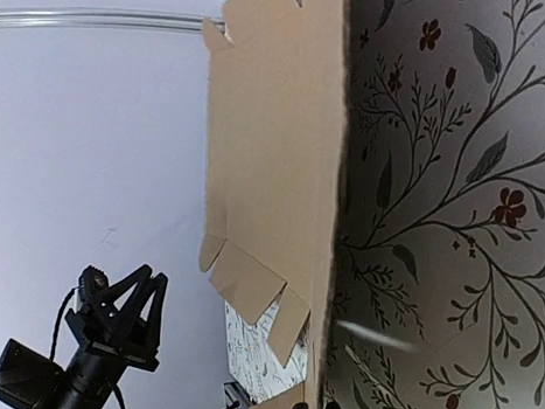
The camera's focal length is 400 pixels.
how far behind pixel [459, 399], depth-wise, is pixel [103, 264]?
51.7 cm farther.
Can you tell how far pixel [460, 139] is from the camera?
Approximately 15.6 cm.
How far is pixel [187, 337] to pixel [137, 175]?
It comes to 30.7 cm.
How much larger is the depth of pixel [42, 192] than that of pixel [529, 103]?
That's about 53.5 cm.
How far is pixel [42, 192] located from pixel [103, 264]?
Roughly 17.8 cm.
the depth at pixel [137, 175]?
It's about 71.5 cm away.
